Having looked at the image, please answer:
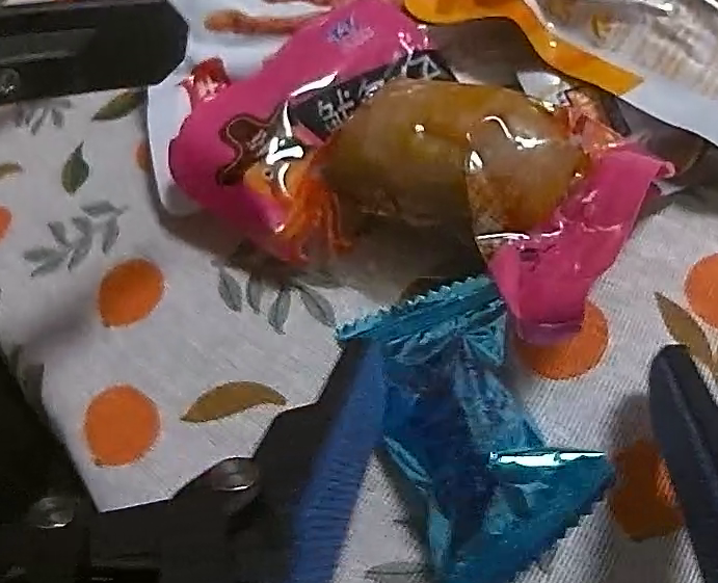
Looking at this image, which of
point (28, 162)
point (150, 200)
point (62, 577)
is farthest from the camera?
point (28, 162)

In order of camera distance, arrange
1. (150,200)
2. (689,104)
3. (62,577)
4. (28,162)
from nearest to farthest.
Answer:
1. (62,577)
2. (689,104)
3. (150,200)
4. (28,162)

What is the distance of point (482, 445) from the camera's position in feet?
0.338

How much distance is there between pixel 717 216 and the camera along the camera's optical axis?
139 mm

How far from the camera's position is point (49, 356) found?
0.157m

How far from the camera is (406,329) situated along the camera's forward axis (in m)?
0.131

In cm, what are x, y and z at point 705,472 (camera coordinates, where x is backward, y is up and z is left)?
(-7.9, -2.7, -4.7)

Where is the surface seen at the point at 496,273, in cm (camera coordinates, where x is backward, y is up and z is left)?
(-11.7, 0.3, -2.5)

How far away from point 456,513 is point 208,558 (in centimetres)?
4.6

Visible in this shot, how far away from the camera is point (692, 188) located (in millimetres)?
145

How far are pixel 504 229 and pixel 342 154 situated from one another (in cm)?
4.0

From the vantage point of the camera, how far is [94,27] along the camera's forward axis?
101mm

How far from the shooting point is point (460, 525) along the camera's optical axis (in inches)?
3.98

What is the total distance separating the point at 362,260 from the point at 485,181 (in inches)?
1.69

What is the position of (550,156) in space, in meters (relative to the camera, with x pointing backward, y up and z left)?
(-0.121, 0.027, -0.038)

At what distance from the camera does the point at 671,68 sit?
14.0 centimetres

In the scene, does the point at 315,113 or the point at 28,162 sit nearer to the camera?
the point at 315,113

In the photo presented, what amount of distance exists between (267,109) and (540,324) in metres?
0.084

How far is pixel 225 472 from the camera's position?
0.285ft

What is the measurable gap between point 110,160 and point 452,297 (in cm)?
12.4

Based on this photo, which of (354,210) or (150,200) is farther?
(150,200)

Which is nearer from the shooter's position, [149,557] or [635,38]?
[149,557]

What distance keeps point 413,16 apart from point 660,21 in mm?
70
